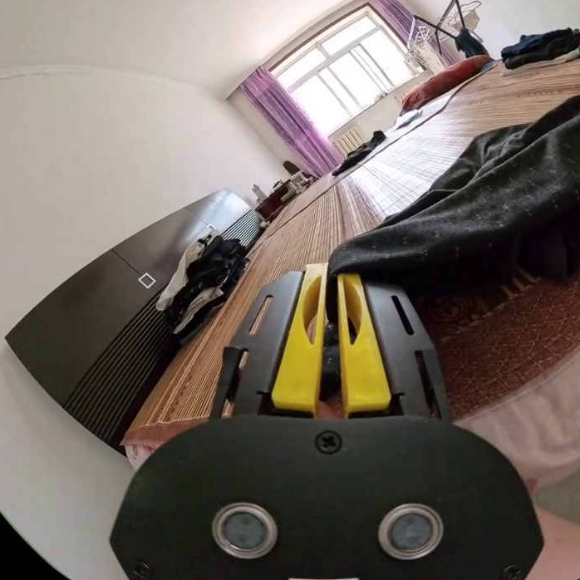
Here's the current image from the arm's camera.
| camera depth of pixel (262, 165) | 4.14 m. |
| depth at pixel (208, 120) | 3.20 m. |
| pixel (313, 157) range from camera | 4.69 m. |
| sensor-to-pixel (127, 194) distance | 1.58 m. |
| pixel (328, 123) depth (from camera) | 4.38 m. |
